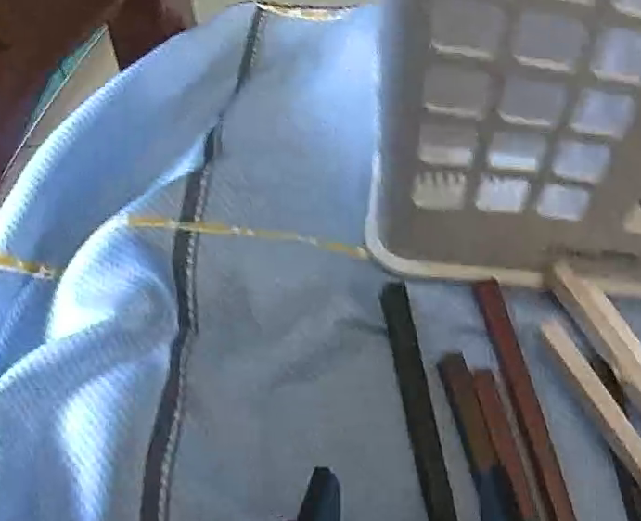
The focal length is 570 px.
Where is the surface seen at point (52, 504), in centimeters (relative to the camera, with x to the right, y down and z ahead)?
(-6.3, 5.2, 11.0)

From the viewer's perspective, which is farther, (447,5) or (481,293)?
(481,293)

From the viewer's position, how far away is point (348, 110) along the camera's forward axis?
0.209 m

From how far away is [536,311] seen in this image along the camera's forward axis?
14.8cm

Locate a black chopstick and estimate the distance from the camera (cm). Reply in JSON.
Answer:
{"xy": [431, 488], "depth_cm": 11.6}

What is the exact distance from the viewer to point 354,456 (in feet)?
0.404

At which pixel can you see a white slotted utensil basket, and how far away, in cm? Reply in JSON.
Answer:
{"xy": [617, 70], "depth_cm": 10.5}

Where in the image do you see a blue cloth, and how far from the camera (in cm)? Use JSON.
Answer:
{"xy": [283, 395], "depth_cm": 13.3}

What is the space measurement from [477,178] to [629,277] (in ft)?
0.204

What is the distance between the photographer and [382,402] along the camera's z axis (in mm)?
131

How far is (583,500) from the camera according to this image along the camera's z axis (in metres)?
0.116

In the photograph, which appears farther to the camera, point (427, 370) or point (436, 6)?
point (427, 370)

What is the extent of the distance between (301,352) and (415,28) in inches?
3.17

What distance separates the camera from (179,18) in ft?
0.887

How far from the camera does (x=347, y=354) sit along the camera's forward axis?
139mm

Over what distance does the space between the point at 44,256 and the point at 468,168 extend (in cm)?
12.7

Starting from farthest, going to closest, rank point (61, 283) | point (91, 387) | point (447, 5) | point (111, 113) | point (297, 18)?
point (297, 18) → point (111, 113) → point (61, 283) → point (91, 387) → point (447, 5)

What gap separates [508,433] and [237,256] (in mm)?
88

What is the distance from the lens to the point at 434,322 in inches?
5.73

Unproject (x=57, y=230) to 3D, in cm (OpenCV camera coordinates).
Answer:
(-8.4, -1.2, 16.8)
